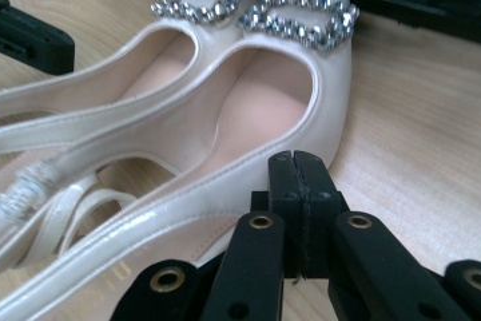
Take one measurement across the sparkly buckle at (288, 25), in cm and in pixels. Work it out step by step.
Real span ≈ 6.3 cm
Edges: (239, 25), (353, 25)
Span in the image = 353 - 239 = 114 px
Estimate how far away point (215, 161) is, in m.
0.171
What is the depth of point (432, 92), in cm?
15.0
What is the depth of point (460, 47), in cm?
15.4
